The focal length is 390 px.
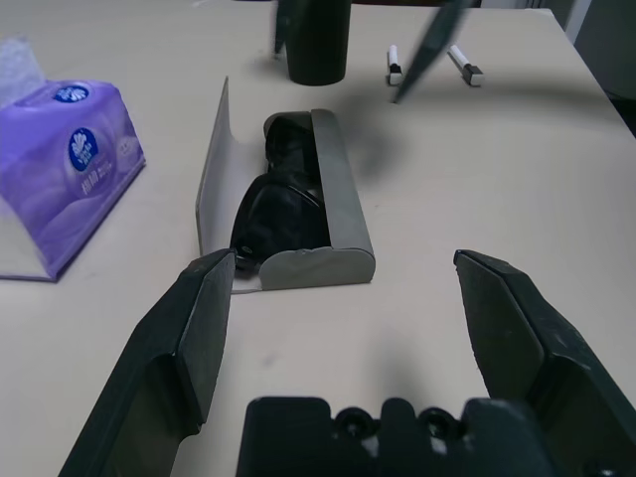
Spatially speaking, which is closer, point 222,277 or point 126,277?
point 222,277

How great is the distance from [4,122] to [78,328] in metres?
0.12

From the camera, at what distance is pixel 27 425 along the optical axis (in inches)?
6.02

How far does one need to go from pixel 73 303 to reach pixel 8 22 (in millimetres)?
701

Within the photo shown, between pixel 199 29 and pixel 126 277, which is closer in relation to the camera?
pixel 126 277

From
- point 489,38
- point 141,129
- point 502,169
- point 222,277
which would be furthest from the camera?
point 489,38

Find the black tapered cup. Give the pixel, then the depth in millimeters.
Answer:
(315, 43), 370 millimeters

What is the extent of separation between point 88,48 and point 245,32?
212mm

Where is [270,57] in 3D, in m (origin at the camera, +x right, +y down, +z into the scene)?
(-0.058, -0.220, 0.470)

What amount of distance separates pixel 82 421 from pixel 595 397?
0.17m

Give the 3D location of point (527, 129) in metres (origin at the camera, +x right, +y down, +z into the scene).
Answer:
(0.169, -0.089, 0.316)

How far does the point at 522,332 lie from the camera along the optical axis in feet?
0.28

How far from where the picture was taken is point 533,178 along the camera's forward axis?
0.868 feet

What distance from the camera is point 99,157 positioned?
0.773 ft

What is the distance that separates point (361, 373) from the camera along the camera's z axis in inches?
6.47

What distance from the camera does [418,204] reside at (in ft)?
0.81

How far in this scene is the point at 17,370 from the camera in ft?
0.56

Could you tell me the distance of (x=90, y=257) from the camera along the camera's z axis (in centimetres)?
22.1
